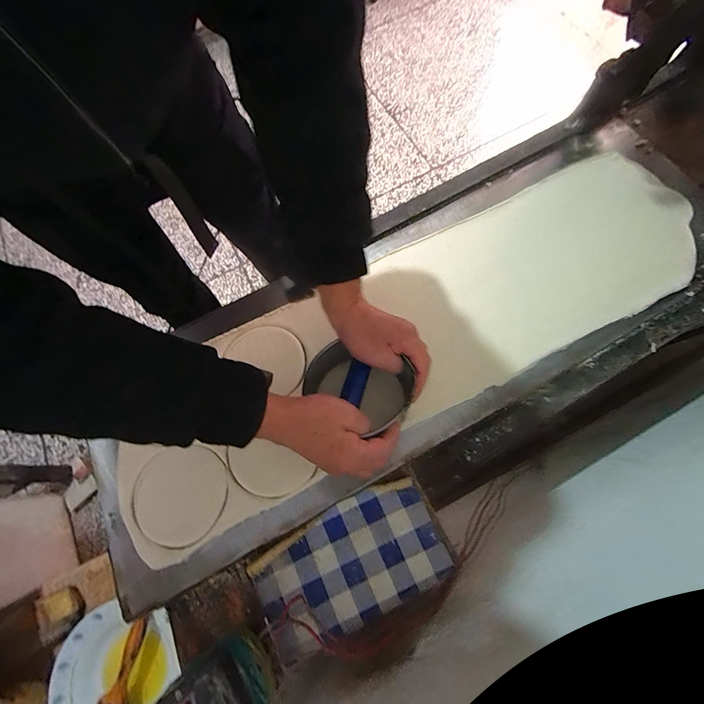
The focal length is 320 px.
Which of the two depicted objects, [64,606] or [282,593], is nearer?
[282,593]

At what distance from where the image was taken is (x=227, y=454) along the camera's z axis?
422mm

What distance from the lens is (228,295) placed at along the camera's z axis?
1.226 m

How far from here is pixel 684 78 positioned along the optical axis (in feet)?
2.006

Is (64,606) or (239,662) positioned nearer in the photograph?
(239,662)

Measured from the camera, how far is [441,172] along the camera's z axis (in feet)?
4.400

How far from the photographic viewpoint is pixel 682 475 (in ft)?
1.716

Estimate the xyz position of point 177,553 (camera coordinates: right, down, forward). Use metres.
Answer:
(-0.208, 0.240, 0.381)

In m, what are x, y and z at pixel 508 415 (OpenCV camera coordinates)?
(0.208, 0.084, 0.429)

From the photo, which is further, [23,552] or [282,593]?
[23,552]

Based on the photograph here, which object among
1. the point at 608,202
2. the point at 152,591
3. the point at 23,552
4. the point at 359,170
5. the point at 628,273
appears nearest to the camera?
the point at 359,170

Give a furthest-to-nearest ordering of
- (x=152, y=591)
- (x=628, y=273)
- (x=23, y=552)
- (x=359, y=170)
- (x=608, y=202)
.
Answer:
(x=23, y=552), (x=608, y=202), (x=628, y=273), (x=152, y=591), (x=359, y=170)

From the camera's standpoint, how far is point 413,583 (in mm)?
405

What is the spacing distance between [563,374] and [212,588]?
0.535m

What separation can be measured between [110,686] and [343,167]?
2.449 ft

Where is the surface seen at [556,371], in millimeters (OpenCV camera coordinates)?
(285, 27, 449)

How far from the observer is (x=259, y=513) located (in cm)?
39.5

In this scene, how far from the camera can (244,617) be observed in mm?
376

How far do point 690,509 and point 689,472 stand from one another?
0.056m

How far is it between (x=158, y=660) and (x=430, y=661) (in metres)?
0.431

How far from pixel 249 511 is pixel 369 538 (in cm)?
15.9

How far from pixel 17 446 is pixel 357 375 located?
1.360m

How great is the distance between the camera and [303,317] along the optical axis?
491mm
